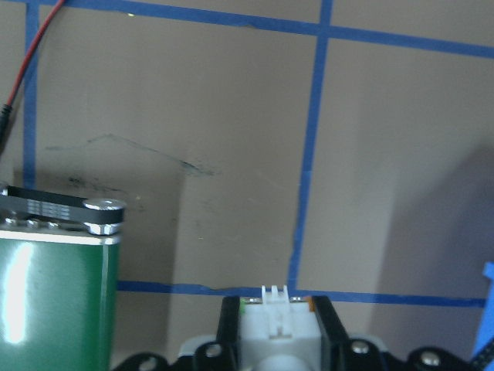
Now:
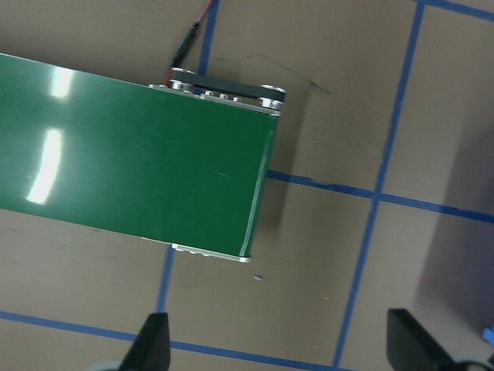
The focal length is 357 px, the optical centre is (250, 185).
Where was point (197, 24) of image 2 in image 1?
[9, 108]
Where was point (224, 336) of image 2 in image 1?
out of view
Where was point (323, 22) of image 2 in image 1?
[187, 83]
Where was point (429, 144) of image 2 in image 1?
[351, 222]
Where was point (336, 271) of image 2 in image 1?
out of view
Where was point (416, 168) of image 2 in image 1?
[338, 253]
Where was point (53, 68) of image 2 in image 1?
out of view
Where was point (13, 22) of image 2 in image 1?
out of view
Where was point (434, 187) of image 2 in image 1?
[365, 273]
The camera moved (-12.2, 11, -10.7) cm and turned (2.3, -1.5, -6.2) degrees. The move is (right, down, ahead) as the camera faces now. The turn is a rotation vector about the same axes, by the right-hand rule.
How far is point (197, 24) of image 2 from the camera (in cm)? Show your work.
Match in image 1: (9, 108)
Lens distortion: small
Without the rotation = (9, 108) rotated by (-2.3, 1.5, 6.2) degrees = (33, 100)
Parallax in x = 33 - 197 = -164 px
Pixels from centre = 33 - 250 = -217 px
Depth = (focal length * move right - pixels from centre * move ahead) / parallax = (357 * (-12.2) - (-217) * (-10.7)) / (-164) = (-4355.4 - 2321.9) / (-164) = -6677.3 / (-164) = 40.7 cm
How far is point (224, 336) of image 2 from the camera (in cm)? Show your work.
Match in image 1: out of view, so can't triangulate
Depth by eye ≈ 46.0 cm
